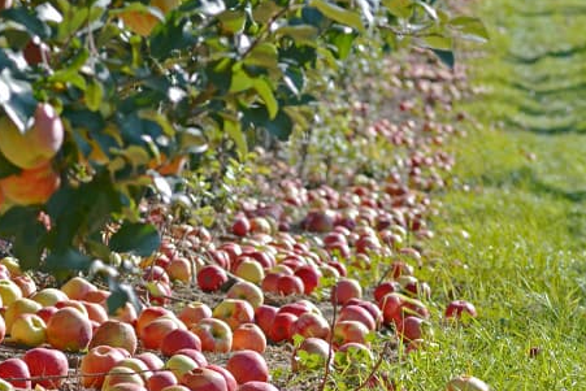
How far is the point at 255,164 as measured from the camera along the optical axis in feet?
48.5

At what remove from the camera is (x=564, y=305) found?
8.08 m

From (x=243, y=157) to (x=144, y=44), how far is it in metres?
0.32

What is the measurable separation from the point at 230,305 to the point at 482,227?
4469 millimetres

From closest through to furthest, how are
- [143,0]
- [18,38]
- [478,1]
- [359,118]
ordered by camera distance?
[18,38] < [143,0] < [359,118] < [478,1]

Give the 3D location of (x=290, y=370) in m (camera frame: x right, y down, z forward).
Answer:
(-0.01, 0.52, 6.62)

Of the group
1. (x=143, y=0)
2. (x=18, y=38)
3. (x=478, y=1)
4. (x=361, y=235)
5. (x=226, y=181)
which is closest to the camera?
(x=18, y=38)

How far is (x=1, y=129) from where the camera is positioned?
3.18 meters

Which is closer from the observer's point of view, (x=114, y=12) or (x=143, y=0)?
(x=114, y=12)

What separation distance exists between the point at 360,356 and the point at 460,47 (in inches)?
1098

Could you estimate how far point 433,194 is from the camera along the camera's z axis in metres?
15.5

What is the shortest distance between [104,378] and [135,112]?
2487mm

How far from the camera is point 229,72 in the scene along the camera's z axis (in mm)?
3586

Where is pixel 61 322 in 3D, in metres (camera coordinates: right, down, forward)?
(-0.67, 0.37, 6.48)

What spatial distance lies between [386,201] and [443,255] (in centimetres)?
411

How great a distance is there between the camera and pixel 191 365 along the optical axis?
5.88 m

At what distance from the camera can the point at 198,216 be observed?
30.4ft

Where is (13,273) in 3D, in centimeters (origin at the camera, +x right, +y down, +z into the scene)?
(-101, 28, 812)

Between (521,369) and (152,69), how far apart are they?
7.40 feet

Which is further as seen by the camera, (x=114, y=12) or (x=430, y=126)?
(x=430, y=126)

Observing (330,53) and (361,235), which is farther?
(361,235)

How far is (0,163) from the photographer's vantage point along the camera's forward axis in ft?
11.0

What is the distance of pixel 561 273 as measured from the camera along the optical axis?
9506 millimetres
